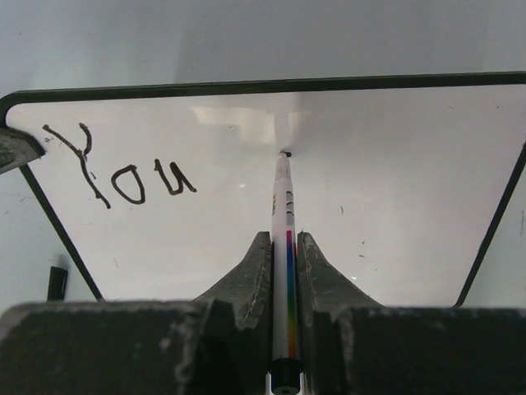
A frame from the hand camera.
1. Does the photo show a white marker?
Yes
2. Point to the whiteboard, then give the depth in mm.
(x=397, y=189), 215 millimeters
